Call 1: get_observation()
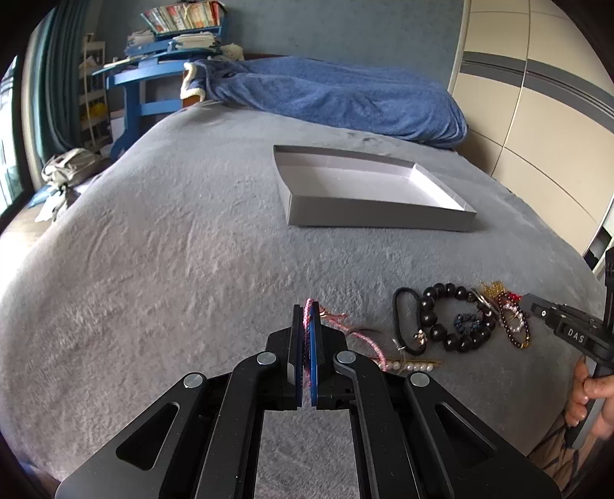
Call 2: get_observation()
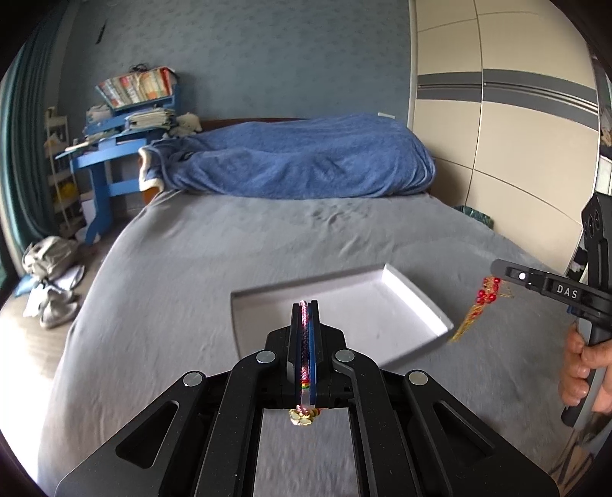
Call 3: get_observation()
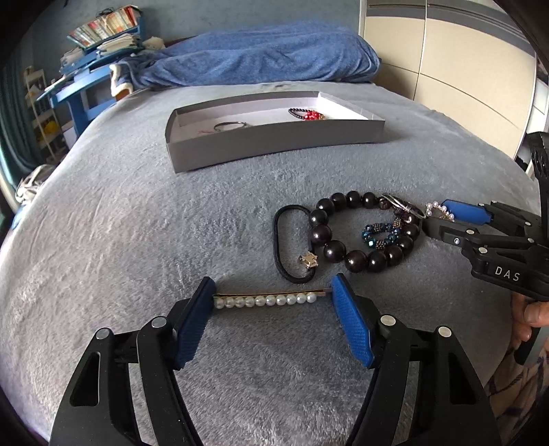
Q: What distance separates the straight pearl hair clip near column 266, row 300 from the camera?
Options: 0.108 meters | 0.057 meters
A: 0.108 meters
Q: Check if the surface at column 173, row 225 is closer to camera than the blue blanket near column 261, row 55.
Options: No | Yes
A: Yes
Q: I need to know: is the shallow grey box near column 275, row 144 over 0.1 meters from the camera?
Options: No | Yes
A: Yes
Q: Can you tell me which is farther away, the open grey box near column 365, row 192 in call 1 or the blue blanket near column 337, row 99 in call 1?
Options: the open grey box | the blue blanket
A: the blue blanket
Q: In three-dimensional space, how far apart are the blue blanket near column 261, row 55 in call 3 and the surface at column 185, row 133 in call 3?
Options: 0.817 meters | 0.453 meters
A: 0.817 meters
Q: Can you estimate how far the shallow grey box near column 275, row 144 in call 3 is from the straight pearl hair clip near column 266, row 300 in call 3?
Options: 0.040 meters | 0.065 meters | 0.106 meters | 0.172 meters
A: 0.172 meters
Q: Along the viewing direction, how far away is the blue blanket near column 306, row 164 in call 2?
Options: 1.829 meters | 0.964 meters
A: 0.964 meters
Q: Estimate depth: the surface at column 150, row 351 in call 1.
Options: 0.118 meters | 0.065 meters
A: 0.118 meters
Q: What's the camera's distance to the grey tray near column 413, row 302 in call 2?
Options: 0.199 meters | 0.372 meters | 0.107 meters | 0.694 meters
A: 0.372 meters
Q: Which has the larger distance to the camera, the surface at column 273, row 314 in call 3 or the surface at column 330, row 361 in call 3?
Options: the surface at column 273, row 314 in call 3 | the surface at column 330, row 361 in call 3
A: the surface at column 273, row 314 in call 3
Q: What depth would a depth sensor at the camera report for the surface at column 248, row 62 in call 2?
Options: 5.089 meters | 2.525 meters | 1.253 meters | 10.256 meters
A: 1.253 meters
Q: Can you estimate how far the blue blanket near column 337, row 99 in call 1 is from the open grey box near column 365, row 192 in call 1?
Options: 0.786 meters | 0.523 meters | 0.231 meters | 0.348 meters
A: 0.786 meters
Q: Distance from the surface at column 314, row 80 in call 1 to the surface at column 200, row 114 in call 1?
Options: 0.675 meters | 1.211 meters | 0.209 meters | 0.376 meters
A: 0.675 meters
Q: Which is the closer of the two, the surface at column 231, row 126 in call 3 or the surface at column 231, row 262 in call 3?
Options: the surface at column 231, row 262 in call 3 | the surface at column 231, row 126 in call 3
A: the surface at column 231, row 262 in call 3
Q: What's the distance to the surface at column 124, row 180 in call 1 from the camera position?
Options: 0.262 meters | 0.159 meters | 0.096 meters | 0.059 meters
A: 0.262 meters
